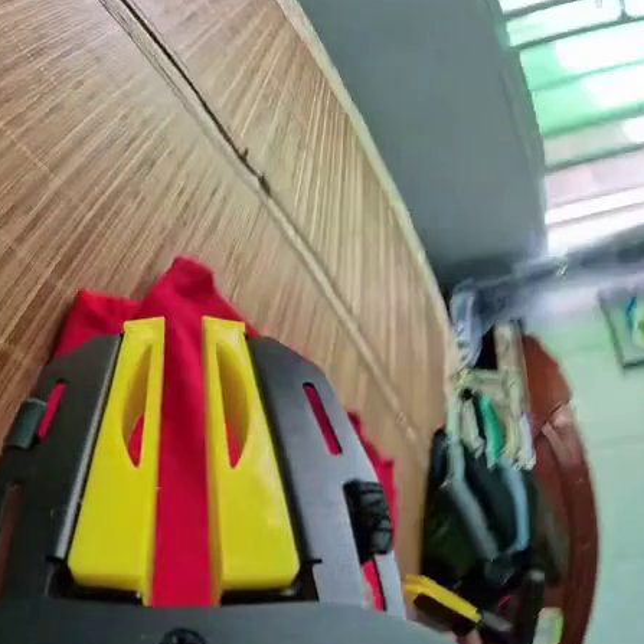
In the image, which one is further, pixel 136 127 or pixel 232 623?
pixel 136 127

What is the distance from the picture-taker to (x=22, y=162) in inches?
7.44

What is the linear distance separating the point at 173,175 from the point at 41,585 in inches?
13.03

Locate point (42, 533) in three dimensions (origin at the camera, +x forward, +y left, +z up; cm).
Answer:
(5.3, 4.5, -3.8)

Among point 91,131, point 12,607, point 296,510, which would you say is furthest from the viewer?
point 91,131

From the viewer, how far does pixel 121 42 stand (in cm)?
29.4

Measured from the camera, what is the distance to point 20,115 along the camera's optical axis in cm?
19.1

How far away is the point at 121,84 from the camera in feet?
0.937

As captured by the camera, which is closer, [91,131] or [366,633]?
[366,633]

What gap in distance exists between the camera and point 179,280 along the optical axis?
0.283m

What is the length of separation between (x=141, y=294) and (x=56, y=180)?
0.096m

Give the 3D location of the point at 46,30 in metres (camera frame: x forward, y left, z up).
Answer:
(0.217, 0.188, 0.233)

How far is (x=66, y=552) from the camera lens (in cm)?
5.3

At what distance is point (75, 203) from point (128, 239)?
0.046 m

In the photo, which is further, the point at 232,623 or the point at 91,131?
the point at 91,131

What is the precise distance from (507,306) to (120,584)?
2482mm

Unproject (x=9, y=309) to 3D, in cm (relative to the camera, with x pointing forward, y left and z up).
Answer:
(16.9, 16.0, 0.8)

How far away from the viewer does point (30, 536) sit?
51 millimetres

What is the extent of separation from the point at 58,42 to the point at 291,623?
0.368 metres

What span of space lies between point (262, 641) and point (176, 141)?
376mm

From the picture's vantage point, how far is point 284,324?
0.434 meters

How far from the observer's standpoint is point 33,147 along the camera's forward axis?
198 millimetres

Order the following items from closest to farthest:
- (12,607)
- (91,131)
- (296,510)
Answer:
(12,607) → (296,510) → (91,131)
